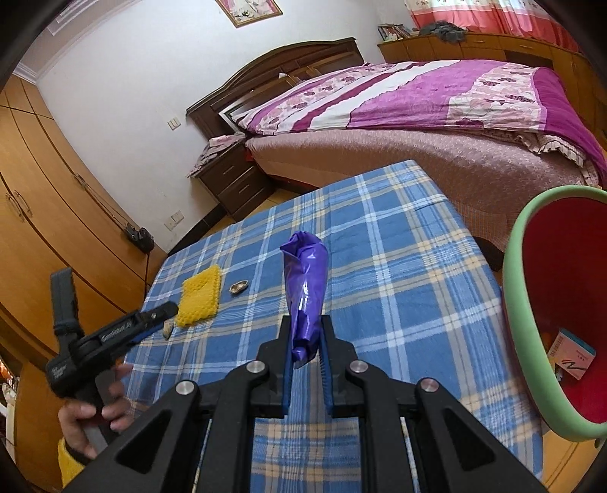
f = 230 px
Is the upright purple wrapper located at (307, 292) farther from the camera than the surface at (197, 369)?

No.

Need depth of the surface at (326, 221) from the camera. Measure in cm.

About 30.5 centimetres.

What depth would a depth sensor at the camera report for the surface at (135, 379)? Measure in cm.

The depth is 27.7 centimetres.

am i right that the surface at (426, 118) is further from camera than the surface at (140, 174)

No.

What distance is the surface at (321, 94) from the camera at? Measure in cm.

Approximately 142.7 centimetres.

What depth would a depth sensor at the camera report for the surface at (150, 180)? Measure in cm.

That's 151.5 centimetres.

